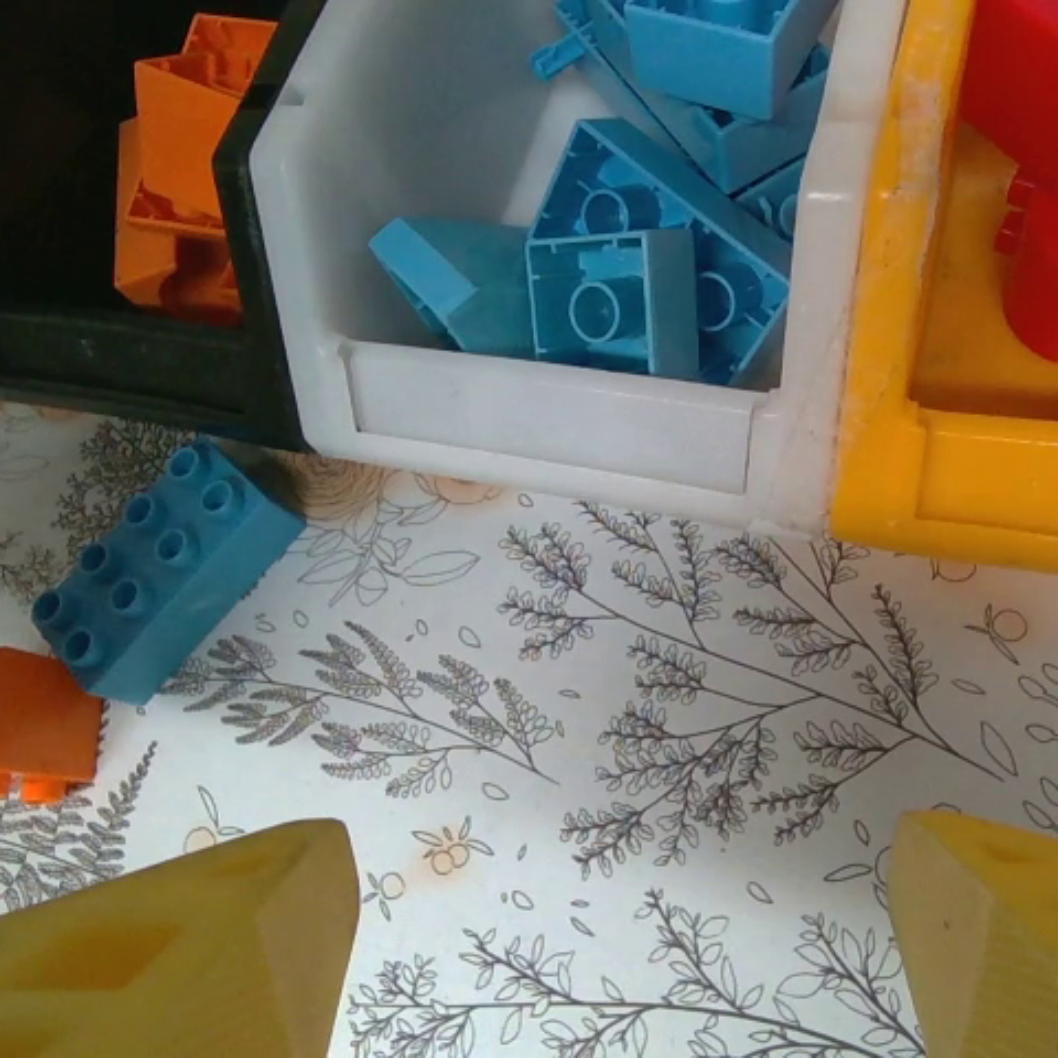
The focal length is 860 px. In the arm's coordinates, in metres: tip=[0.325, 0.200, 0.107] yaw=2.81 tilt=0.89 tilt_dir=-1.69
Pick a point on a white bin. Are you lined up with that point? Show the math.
White bin: at (413, 111)
Where the gripper would land if it went straight down: (732, 881)
Gap right in the picture ≈ -0.056 m
Gap up in the picture ≈ 0.168 m
Picture right, in the arm's axes = (cos(yaw), sin(yaw)) = (cos(2.81), sin(2.81)) = (-0.946, 0.326)
Picture up, in the arm's axes = (-sin(yaw), cos(yaw)) = (-0.326, -0.946)
Move = gap right · picture right + gap up · picture up = -0.056 · (-0.946, 0.326) + 0.168 · (-0.326, -0.946) = (-0.002, -0.177) m
New position = tip + move = (0.325, 0.200) + (-0.002, -0.177) = (0.323, 0.023) m
Distance to move = √((-0.002)² + (-0.177)²) = 0.177 m
Lined up (within 0.02 m)? 0.177 ≥ 0.02, so no
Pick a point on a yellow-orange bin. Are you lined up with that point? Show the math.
Yellow-orange bin: at (981, 457)
Where the gripper would land if it went straight down: (732, 881)
Gap right in the picture ≈ 0.054 m
Gap up in the picture ≈ 0.067 m
Picture right, in the arm's axes = (cos(yaw), sin(yaw)) = (cos(2.81), sin(2.81)) = (-0.946, 0.326)
Picture up, in the arm's axes = (-sin(yaw), cos(yaw)) = (-0.326, -0.946)
Move = gap right · picture right + gap up · picture up = 0.054 · (-0.946, 0.326) + 0.067 · (-0.326, -0.946) = (-0.073, -0.046) m
New position = tip + move = (0.325, 0.200) + (-0.073, -0.046) = (0.252, 0.154) m
Distance to move = √((-0.073)² + (-0.046)²) = 0.086 m
Lined up (within 0.02 m)? 0.086 ≥ 0.02, so no
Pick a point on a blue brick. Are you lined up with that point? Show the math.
Blue brick: at (201, 534)
Where the gripper would land if it went straight down: (732, 881)
Gap right in the picture ≈ -0.124 m
Gap up in the picture ≈ 0.082 m
Picture right, in the arm's axes = (cos(yaw), sin(yaw)) = (cos(2.81), sin(2.81)) = (-0.946, 0.326)
Picture up, in the arm's axes = (-sin(yaw), cos(yaw)) = (-0.326, -0.946)
Move = gap right · picture right + gap up · picture up = -0.124 · (-0.946, 0.326) + 0.082 · (-0.326, -0.946) = (0.091, -0.118) m
New position = tip + move = (0.325, 0.200) + (0.091, -0.118) = (0.416, 0.082) m
Distance to move = √(0.091² + (-0.118)²) = 0.149 m
Lined up (within 0.02 m)? 0.149 ≥ 0.02, so no
